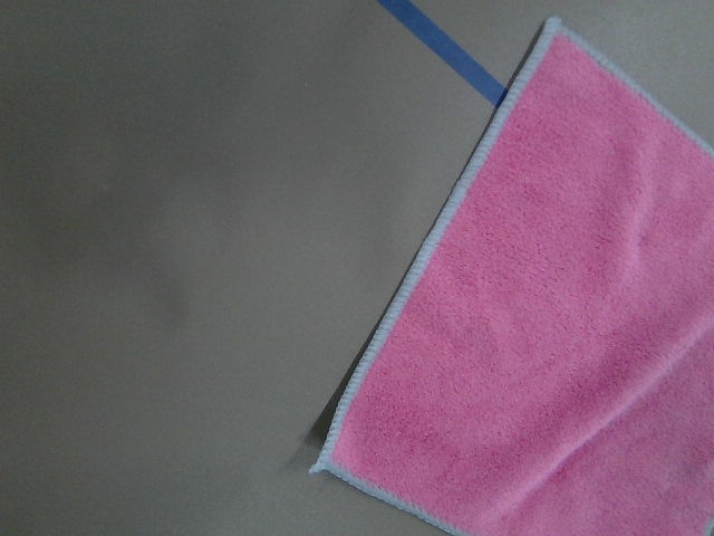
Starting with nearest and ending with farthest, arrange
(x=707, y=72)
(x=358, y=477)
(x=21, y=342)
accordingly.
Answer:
1. (x=21, y=342)
2. (x=358, y=477)
3. (x=707, y=72)

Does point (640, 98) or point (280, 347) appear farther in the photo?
point (640, 98)

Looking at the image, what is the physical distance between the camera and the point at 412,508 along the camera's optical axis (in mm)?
261

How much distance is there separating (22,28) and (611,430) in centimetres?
33.4

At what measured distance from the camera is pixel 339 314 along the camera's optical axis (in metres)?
0.242

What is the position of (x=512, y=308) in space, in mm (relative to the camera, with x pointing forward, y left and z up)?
(261, -78, -19)

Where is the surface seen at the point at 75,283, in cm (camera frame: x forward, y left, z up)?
(21.4, 11.7, -0.5)

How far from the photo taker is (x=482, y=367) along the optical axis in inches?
10.27

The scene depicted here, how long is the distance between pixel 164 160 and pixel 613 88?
0.723 feet

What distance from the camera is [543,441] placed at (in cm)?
27.2

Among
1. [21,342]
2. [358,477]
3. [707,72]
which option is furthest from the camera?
[707,72]

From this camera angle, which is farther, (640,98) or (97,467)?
(640,98)

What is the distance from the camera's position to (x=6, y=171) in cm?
20.4

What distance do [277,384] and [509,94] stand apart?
0.176 meters

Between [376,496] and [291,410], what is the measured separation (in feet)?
0.206

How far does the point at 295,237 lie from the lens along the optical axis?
0.233m

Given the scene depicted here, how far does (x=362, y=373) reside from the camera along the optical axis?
0.247 m

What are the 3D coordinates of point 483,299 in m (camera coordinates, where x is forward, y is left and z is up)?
(0.257, -0.063, -0.015)

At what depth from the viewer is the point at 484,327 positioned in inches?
10.18

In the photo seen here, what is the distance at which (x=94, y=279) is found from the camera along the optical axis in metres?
0.216

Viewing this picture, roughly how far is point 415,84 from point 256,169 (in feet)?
0.273

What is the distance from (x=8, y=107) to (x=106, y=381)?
11.7 centimetres

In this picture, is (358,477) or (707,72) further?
(707,72)
